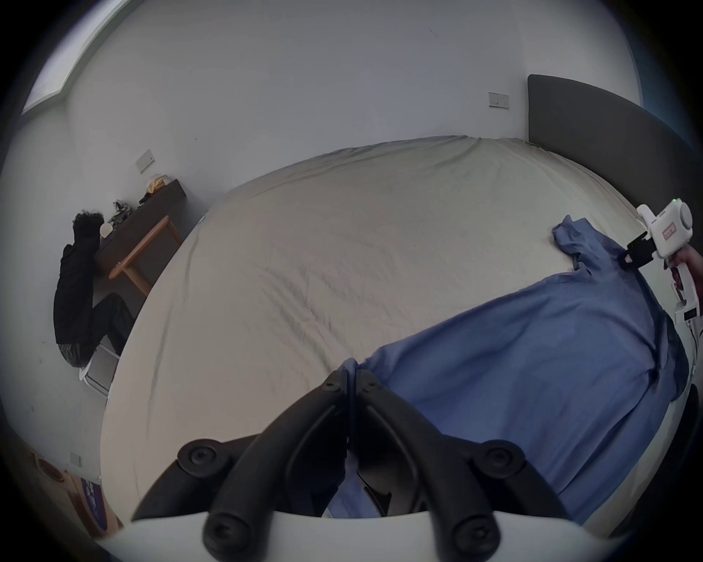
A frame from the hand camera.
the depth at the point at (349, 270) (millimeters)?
about 338 millimeters
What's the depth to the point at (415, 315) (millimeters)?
about 258 millimeters
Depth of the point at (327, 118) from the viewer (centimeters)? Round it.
about 83 centimeters
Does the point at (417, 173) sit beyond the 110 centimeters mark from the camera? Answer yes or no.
no
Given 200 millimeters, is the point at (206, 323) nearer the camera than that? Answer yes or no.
no
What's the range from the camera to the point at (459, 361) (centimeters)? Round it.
about 19 centimeters
